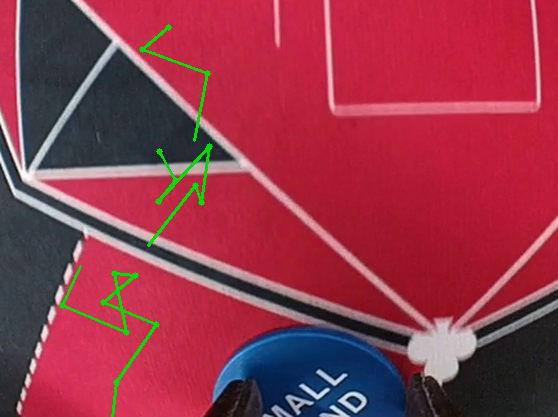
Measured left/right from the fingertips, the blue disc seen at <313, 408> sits 4mm left.
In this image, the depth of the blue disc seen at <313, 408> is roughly 96mm.
